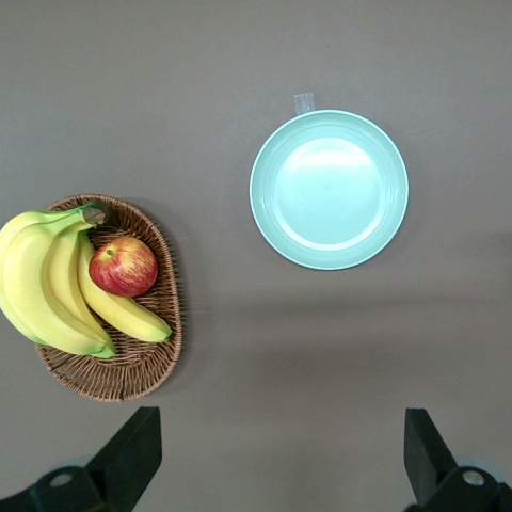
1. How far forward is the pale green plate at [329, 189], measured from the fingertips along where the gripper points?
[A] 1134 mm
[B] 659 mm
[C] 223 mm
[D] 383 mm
D
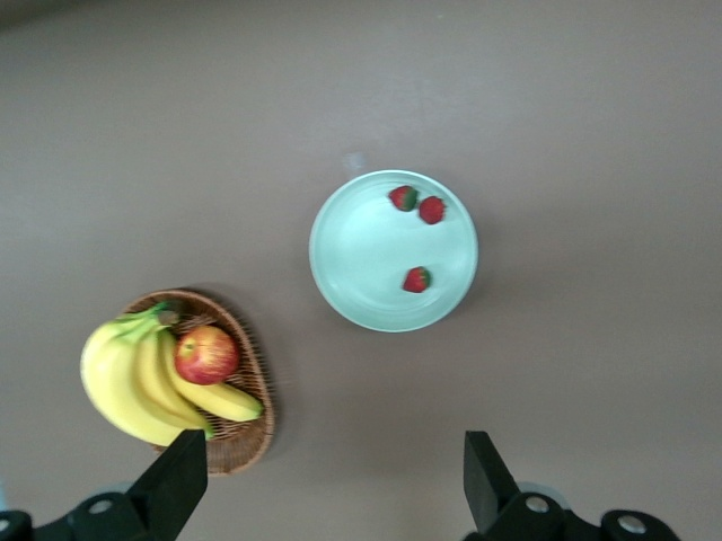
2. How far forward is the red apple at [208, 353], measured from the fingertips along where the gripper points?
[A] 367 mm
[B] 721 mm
A
